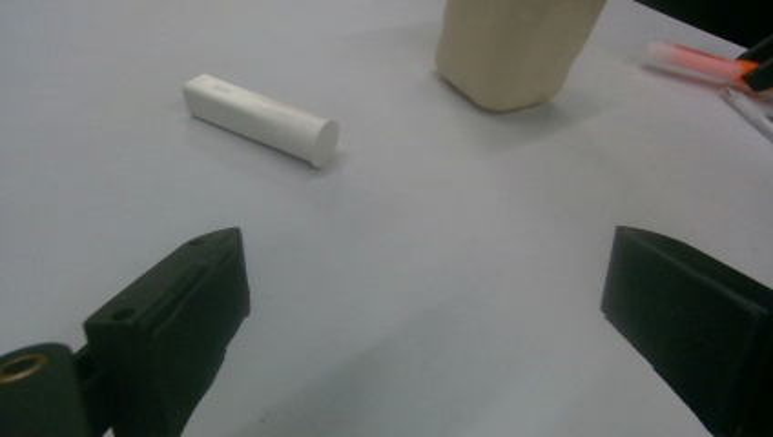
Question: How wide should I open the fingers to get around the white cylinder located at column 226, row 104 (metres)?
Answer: 0.02 m

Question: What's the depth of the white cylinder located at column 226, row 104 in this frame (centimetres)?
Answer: 21 cm

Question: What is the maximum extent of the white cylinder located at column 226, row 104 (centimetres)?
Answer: 9 cm

